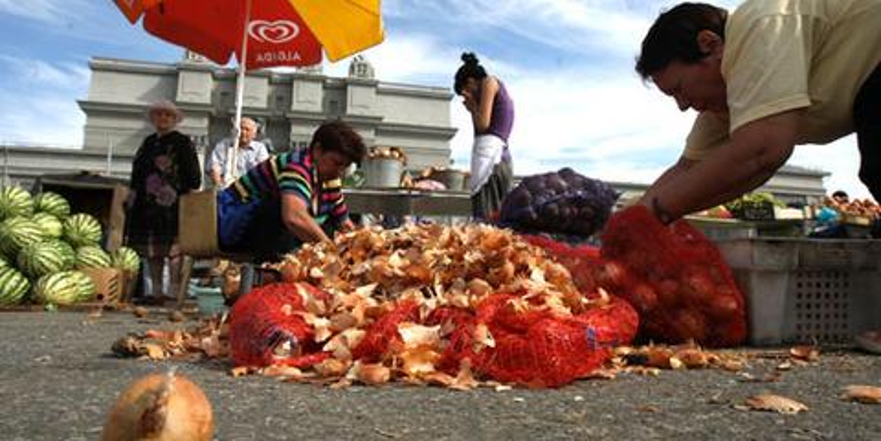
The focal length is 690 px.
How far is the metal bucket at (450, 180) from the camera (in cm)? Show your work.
Edges: (430, 176), (466, 181)
Actual size ≈ 36.8 cm
Size in pixels = √((466 − 430)² + (181 − 176)²) = 36 px
Depth = focal length × actual size / size in pixels = 690 × 36.8 / 36 = 705.3 cm
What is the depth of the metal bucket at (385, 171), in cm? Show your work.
Edges: (362, 169), (404, 169)
Actual size ≈ 40.9 cm
Size in pixels = 404 − 362 = 42 px
Depth = focal length × actual size / size in pixels = 690 × 40.9 / 42 = 671.9 cm
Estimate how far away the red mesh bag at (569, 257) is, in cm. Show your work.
Edges: (530, 234), (593, 291)
Actual size ≈ 37.0 cm
Size in pixels = √((593 − 530)² + (291 − 234)²) = 85 px
Depth = focal length × actual size / size in pixels = 690 × 37.0 / 85 = 300.4 cm
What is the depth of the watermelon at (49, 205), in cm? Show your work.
Edges: (33, 199), (70, 209)
Actual size ≈ 37.4 cm
Size in pixels = √((70 − 33)² + (209 − 199)²) = 38 px
Depth = focal length × actual size / size in pixels = 690 × 37.4 / 38 = 679.1 cm
